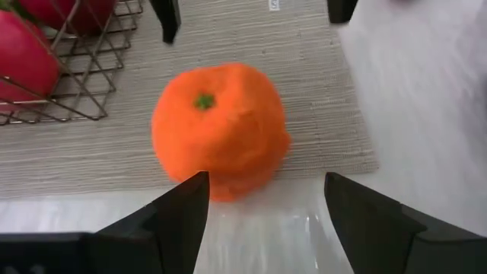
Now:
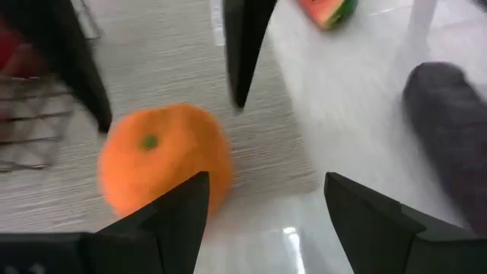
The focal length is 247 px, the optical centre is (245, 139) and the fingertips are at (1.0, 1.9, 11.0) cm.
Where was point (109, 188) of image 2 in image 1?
[160, 148]
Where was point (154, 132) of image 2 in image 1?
[209, 92]
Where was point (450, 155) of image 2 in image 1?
out of view
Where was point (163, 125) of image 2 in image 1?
[218, 86]
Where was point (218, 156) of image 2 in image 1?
[271, 126]
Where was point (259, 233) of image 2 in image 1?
[295, 210]
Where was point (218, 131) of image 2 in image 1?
[273, 99]
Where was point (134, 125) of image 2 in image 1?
[189, 84]
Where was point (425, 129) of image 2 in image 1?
out of view
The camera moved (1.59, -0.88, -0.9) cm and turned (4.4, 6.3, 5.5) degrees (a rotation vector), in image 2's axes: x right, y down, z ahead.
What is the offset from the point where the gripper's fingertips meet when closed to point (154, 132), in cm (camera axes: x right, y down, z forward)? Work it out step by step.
In image 1: (209, 92)
Lens distortion: small
Corrected for the turn = (209, 92) rotated by (-4.4, -6.3, -5.5) degrees = (178, 116)
Disparity in x = 178 - 154 = 24 px
Pixels from centre = 178 - 245 = -67 px
Depth = (focal length × move right - pixels from centre × move ahead) / disparity = (247 × 1.59 - (-67) × (-0.9)) / 24 = (392.73 - 60.3) / 24 = 332.43 / 24 = 13.9 cm
Right of the camera = (x - centre x) × depth / focal length = (154 - 245) × 13.9 / 247 = -5.1 cm
Down from the camera = (y - centre y) × depth / focal length = (132 - 139) × 13.9 / 247 = -0.4 cm
Offset = (right, down, depth) - fingertips = (-5.1, -0.4, 13.9) - (1.0, 1.9, 11.0) = (-6.1, -2.3, 2.9) cm
If I closed now, would that point be between the fingertips? no
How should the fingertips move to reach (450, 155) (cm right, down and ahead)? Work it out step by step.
In image 1: out of view, so can't triangulate
Estimated depth ≈ 14.5 cm
Right of the camera ≈ 12.2 cm
Down from the camera ≈ 1.0 cm
Offset = (right, down, depth) - fingertips = (12.2, 1.0, 14.5) - (1.0, 1.9, 11.0) = (11.2, -0.9, 3.5) cm
If I closed now, would that point be between the fingertips? no
